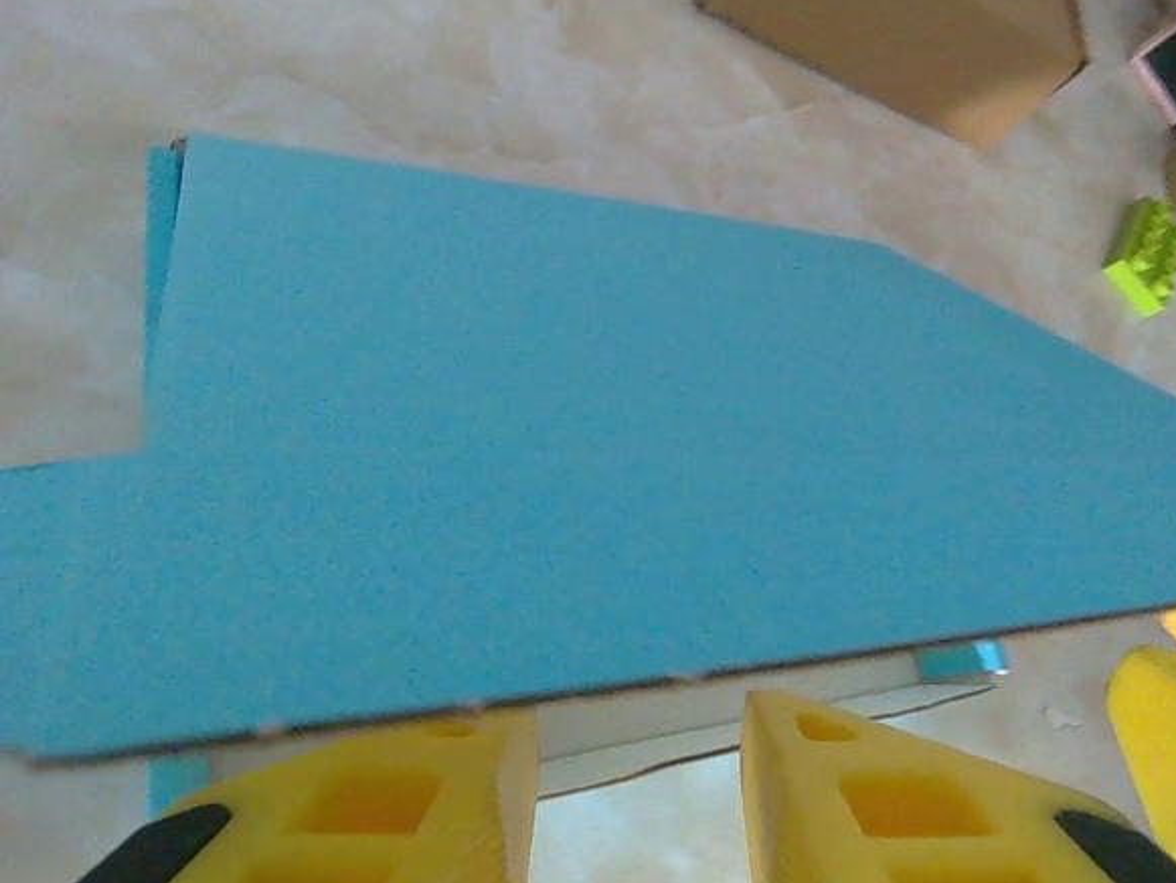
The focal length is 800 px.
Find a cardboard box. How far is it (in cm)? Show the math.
Pixel: (960, 35)
Opposite edges: (774, 46), (1085, 46)
Span in pixels = 1085 - 774 = 311 px
True span ≈ 12.5 cm
Depth = focal length × true span / span in pixels = 800 × 12.5 / 311 = 32.2 cm
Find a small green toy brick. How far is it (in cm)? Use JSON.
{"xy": [1144, 264], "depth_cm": 35.6}
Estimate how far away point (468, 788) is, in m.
0.07
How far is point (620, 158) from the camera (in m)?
0.25
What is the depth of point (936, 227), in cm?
31.5
